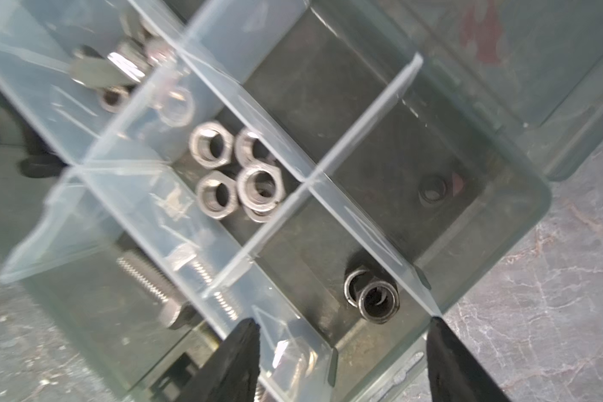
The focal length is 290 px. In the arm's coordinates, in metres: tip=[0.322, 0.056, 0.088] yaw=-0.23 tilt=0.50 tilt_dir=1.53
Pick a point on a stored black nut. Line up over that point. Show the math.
Stored black nut: at (370, 290)
Going straight down, the gripper lands at: (351, 278)
Offset right in the image ≈ 0.010 m
Offset up in the image ≈ -0.005 m
Image right, in the arm's axes = (cos(yaw), sin(yaw)) = (cos(-0.23), sin(-0.23)) = (0.974, -0.228)
Image up, in the arm's axes = (-sin(yaw), cos(yaw)) = (0.228, 0.974)
Move = offset right · image right + offset up · image up = 0.010 · (0.974, -0.228) + (-0.005) · (0.228, 0.974) = (0.009, -0.007) m
Goal = tip + move = (0.322, 0.056) + (0.009, -0.007) = (0.331, 0.049) m
Length of the move = √(0.009² + (-0.007)²) = 0.011 m
Lined up before the move (within 0.02 m)? 0.011 < 0.02, so yes
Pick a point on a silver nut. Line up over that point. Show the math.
Silver nut: at (208, 130)
Going straight down, the gripper lands at: (351, 278)
Offset right in the image ≈ -0.080 m
Offset up in the image ≈ 0.077 m
Image right, in the arm's axes = (cos(yaw), sin(yaw)) = (cos(-0.23), sin(-0.23)) = (0.974, -0.228)
Image up, in the arm's axes = (-sin(yaw), cos(yaw)) = (0.228, 0.974)
Move = offset right · image right + offset up · image up = -0.080 · (0.974, -0.228) + 0.077 · (0.228, 0.974) = (-0.060, 0.093) m
Goal = tip + move = (0.322, 0.056) + (-0.060, 0.093) = (0.262, 0.149) m
Length of the move = √((-0.060)² + 0.093²) = 0.111 m
Lined up before the move (within 0.02 m)? 0.111 ≥ 0.02, so no
